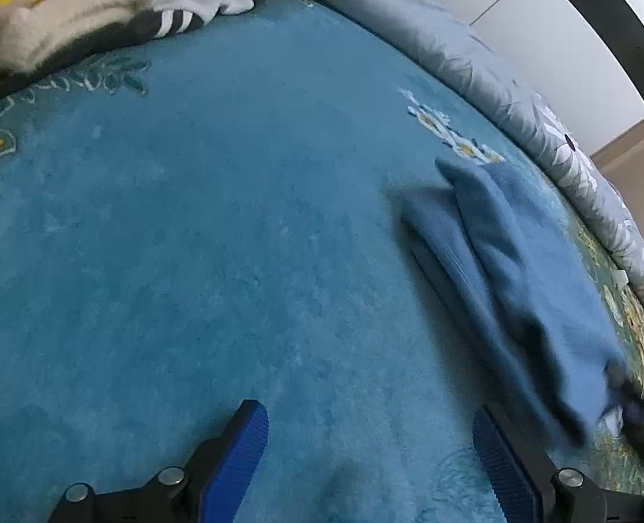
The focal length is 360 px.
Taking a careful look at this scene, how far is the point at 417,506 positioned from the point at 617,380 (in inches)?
7.32

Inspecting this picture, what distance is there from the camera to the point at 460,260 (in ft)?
0.67

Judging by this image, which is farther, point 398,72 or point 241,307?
point 398,72

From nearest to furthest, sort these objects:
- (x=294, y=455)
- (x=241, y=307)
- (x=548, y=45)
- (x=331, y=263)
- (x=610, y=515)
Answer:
(x=610, y=515), (x=294, y=455), (x=241, y=307), (x=331, y=263), (x=548, y=45)

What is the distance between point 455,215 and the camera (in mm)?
224

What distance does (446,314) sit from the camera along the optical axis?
0.21 m

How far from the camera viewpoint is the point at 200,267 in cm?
14.7

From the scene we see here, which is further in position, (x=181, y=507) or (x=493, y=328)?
(x=493, y=328)

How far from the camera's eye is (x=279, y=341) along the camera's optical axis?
14.7cm

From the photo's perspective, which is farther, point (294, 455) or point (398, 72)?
point (398, 72)

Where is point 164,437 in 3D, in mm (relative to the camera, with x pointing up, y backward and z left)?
(-58, -103, 56)

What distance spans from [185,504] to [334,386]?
91 millimetres

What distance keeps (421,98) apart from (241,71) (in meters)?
0.27

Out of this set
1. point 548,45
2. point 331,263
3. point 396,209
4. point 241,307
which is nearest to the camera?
point 241,307

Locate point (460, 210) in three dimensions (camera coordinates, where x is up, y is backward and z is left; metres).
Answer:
(0.036, -0.225, -0.092)

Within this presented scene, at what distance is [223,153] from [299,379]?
0.420ft

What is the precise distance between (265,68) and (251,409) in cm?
26.2

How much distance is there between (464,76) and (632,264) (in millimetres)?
596

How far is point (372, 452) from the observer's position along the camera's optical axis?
0.448 ft

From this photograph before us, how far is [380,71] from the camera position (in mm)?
395

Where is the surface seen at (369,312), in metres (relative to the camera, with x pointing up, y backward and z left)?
(-0.026, -0.180, -0.024)

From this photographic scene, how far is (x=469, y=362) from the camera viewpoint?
19.7 centimetres

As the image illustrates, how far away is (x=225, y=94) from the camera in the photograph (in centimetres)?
21.8
